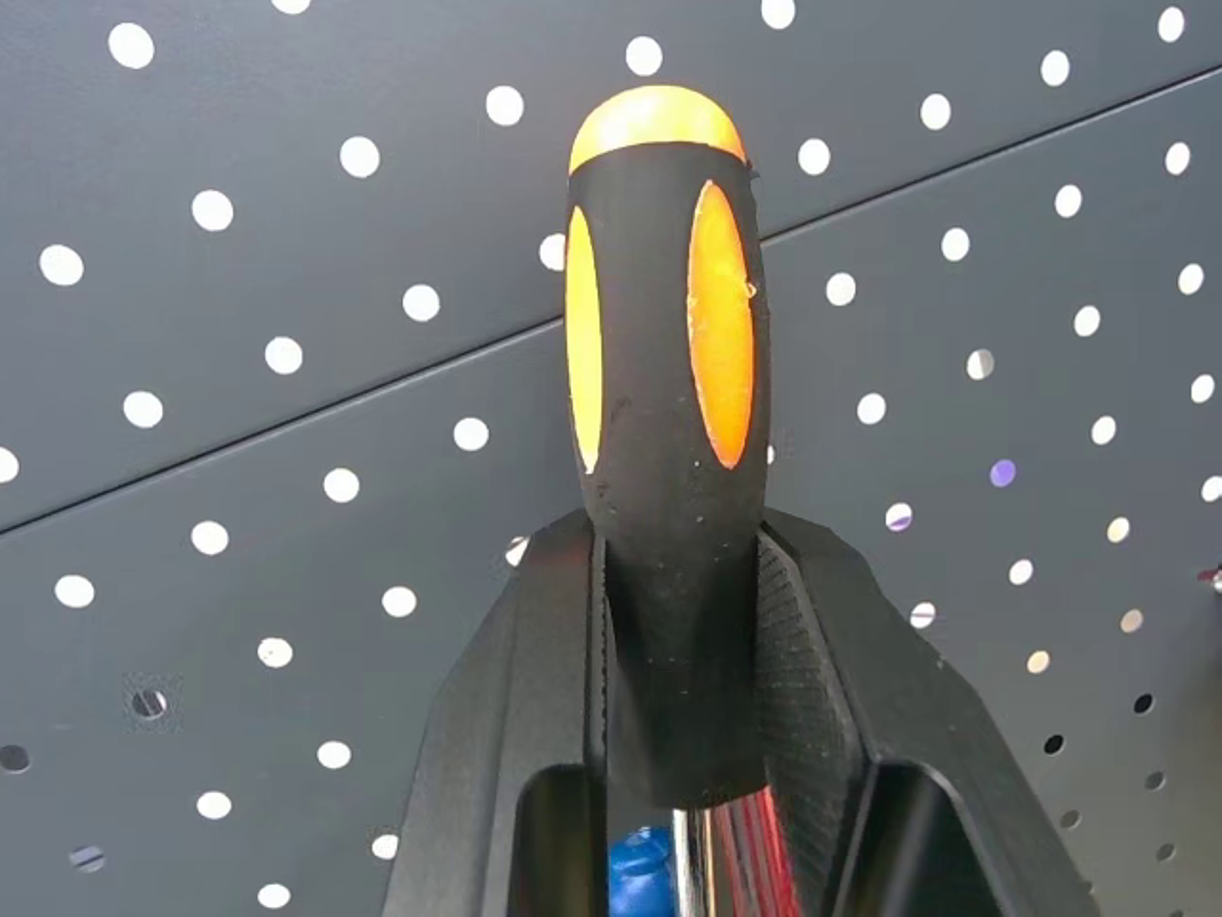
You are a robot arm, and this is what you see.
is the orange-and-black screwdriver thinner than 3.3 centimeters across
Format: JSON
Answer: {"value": true}
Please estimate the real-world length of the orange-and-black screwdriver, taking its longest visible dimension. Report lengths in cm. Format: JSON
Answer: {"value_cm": 8.2}
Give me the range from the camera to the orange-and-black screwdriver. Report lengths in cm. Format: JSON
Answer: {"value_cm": 7.9}
